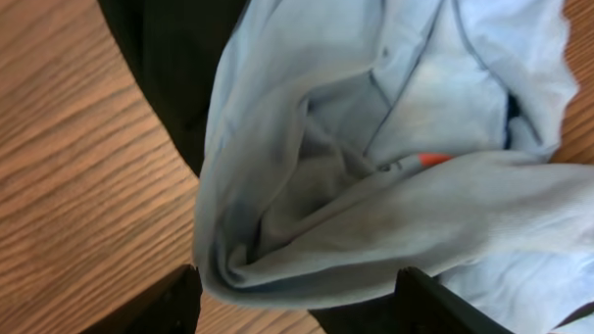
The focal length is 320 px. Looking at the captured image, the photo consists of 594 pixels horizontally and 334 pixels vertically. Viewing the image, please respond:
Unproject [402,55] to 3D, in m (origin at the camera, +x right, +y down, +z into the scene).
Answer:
(0.057, -0.060, 0.171)

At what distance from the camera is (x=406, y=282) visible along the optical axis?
0.087 metres

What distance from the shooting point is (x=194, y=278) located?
0.092m

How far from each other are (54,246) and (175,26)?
0.471 ft

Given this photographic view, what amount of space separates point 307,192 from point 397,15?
103 millimetres

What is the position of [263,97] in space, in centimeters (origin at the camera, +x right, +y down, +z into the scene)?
(-1.5, -3.0, 13.7)

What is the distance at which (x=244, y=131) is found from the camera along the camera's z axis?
13.3 cm

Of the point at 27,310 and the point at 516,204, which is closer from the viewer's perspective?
the point at 516,204

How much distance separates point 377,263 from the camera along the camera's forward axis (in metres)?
0.131

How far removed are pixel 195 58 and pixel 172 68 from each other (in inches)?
0.44

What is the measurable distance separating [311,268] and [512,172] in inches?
4.01

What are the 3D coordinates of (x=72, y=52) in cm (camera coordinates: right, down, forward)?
(-11.6, -5.9, 16.3)

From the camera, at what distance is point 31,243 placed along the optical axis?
179 millimetres

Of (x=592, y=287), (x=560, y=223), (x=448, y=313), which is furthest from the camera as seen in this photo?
(x=592, y=287)

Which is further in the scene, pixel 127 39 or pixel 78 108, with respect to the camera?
pixel 78 108

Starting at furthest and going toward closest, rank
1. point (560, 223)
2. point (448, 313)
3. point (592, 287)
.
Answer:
point (592, 287)
point (560, 223)
point (448, 313)

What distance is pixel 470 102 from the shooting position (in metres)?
0.175

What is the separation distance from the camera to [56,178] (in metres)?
0.174

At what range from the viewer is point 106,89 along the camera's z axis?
16.8cm

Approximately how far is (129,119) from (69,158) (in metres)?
0.039

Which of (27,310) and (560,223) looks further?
(27,310)

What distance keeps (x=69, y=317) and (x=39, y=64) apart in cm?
14.6

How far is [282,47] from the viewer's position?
0.468 feet
